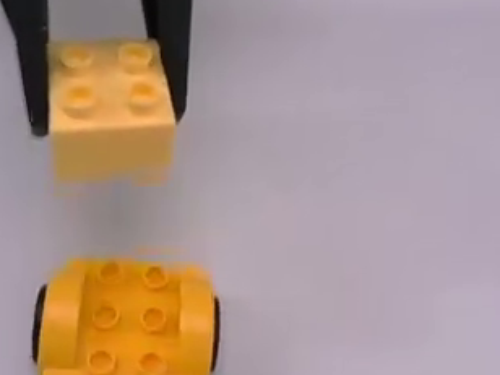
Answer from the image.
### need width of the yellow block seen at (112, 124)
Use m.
Approximately 0.030 m

